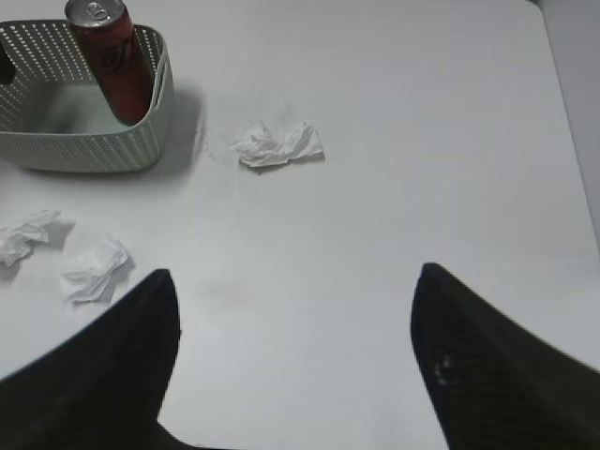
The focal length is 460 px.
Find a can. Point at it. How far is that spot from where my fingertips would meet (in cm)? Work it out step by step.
Where the fingertips would meet: pixel (297, 304), depth ≈ 12.1 cm
Can: pixel (100, 23), depth ≈ 42.0 cm
Ahead = object depth − fingertip depth = 42.0 − 12.1 = 29.9 cm
Right of the fingertips ≈ -18.1 cm
Down from the fingertips ≈ -19.2 cm
Distance = √(ahead² + right² + down²) = √(29.9² + (-18.1)² + (-19.2)²) = 39.9 cm
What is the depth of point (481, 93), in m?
0.577
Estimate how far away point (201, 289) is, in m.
0.470
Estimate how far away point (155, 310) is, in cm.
10.2
